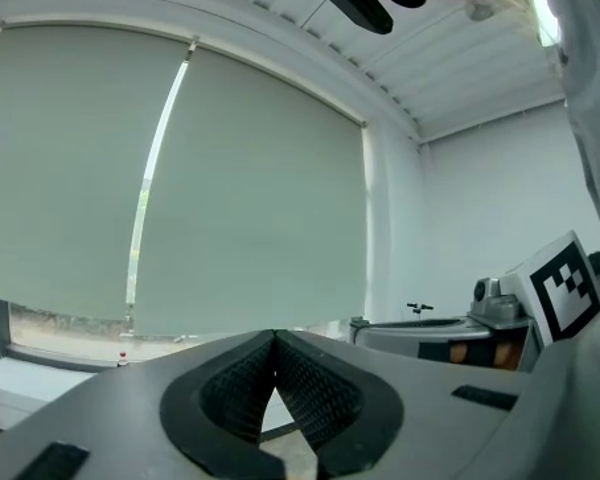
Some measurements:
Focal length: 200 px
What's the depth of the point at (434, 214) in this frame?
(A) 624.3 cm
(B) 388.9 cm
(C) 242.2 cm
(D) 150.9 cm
(C)
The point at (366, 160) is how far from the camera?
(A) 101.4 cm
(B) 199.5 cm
(B)
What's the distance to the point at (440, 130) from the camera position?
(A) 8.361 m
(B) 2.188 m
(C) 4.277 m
(B)
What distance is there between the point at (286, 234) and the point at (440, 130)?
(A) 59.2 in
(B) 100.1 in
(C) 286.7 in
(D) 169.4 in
(B)
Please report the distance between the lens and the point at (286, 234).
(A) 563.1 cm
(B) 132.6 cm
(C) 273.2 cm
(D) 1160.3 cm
(B)
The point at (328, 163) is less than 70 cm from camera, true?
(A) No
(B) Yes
(A)
